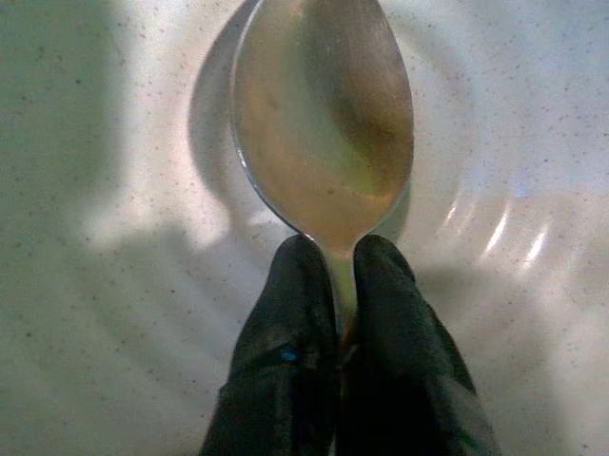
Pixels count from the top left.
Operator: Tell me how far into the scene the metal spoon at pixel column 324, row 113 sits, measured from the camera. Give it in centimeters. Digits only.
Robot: 9.7
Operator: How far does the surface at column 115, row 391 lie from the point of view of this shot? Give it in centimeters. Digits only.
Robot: 9.7
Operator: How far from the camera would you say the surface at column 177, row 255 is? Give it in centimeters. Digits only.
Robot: 10.4
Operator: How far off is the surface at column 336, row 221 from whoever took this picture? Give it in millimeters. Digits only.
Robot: 99
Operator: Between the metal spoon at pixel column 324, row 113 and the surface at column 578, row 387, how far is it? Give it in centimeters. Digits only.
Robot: 11.5
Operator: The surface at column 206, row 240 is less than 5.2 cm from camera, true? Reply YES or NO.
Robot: NO.
